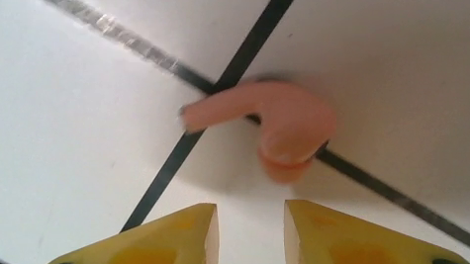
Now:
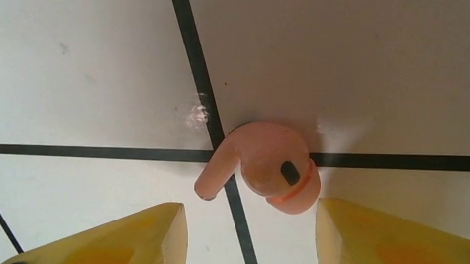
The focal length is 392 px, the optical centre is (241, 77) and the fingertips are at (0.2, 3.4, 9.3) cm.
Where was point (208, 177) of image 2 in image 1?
[203, 112]
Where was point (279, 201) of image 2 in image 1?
[274, 167]
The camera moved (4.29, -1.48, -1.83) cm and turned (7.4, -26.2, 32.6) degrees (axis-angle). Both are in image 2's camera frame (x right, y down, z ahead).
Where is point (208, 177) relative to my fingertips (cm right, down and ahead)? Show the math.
Match in image 1: (203, 112)
Lens distortion: small
Corrected for the turn = (203, 112) rotated by (-7.4, 26.2, -32.6) degrees = (424, 129)
Disparity in x = 424 − 208 = 216 px
Pixels from centre = 424 − 241 = 183 px
Depth = (focal length × move right − pixels from centre × move ahead) ÷ disparity = (392 × 4.29 − 183 × (-1.83)) ÷ 216 = (1681.68 − (-334.89)) ÷ 216 = 2016.57 ÷ 216 = 9.3 cm
Right of the camera = (x − centre x) × depth ÷ focal length = (208 − 241) × 9.3 ÷ 392 = -0.8 cm
Down from the camera = (y − centre y) × depth ÷ focal length = (177 − 77) × 9.3 ÷ 392 = 2.4 cm
From the fingertips = (right, down, depth) − fingertips = (-0.8, 2.4, 9.3) − (0.2, 3.4, 9.3) = (-1.0, -1.0, 0.0) cm
Would the fingertips close on that exact spot? maybe
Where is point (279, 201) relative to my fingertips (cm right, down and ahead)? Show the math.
Match in image 1: (274, 167)
Lens distortion: small
Corrected for the turn = (274, 167) rotated by (-7.4, 26.2, -32.6) degrees = (546, 145)
Disparity in x = 546 − 279 = 267 px
Pixels from centre = 546 − 241 = 305 px
Depth = (focal length × move right − pixels from centre × move ahead) ÷ disparity = (392 × 4.29 − 305 × (-1.83)) ÷ 267 = (1681.68 − (-558.15)) ÷ 267 = 2239.83 ÷ 267 = 8.4 cm
Right of the camera = (x − centre x) × depth ÷ focal length = (279 − 241) × 8.4 ÷ 392 = 0.8 cm
Down from the camera = (y − centre y) × depth ÷ focal length = (201 − 77) × 8.4 ÷ 392 = 2.7 cm
From the fingertips = (right, down, depth) − fingertips = (0.8, 2.7, 8.4) − (0.2, 3.4, 9.3) = (0.6, -0.7, -0.9) cm
Would the fingertips close on that exact spot? maybe
